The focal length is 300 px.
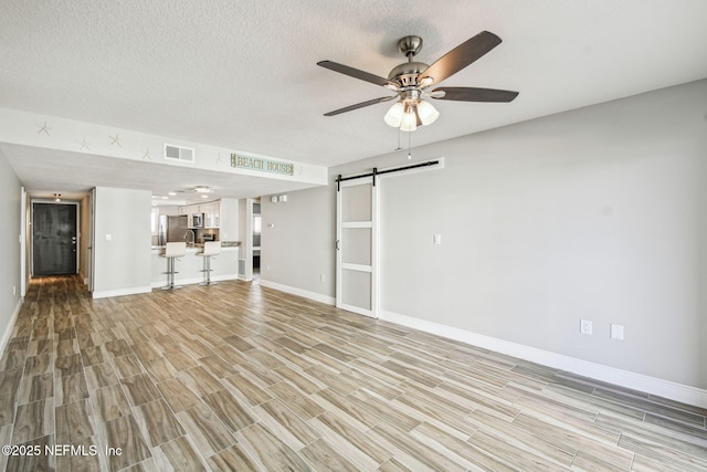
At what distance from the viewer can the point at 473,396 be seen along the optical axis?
2.55 m

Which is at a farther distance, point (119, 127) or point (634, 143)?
point (119, 127)

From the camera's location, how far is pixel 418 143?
4.04 meters

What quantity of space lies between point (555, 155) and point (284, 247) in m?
5.27

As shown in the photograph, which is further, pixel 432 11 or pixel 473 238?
pixel 473 238

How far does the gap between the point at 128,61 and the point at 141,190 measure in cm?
527

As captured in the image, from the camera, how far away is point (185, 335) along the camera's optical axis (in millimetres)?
3904

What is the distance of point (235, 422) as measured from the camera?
216cm

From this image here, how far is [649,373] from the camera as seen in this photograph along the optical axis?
8.51 feet

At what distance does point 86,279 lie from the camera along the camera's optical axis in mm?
7402

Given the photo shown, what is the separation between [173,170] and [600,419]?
5292 mm

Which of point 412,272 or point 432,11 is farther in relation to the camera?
point 412,272

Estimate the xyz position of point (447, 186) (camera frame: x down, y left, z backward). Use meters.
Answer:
(-0.65, -1.23, -3.92)

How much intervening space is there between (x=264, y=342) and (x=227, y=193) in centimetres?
457

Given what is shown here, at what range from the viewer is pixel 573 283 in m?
2.97

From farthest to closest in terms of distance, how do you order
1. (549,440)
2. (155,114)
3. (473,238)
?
(473,238), (155,114), (549,440)

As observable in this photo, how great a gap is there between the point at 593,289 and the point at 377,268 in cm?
267

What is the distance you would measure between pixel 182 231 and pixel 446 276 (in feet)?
33.0

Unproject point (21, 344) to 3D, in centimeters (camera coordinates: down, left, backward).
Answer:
(127, 388, -351)

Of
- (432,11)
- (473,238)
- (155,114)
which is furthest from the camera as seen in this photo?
(473,238)

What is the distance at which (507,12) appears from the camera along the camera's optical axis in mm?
1656

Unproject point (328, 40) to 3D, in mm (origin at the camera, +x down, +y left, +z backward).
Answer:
(-1221, 155, -1876)

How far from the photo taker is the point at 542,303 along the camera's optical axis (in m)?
3.15
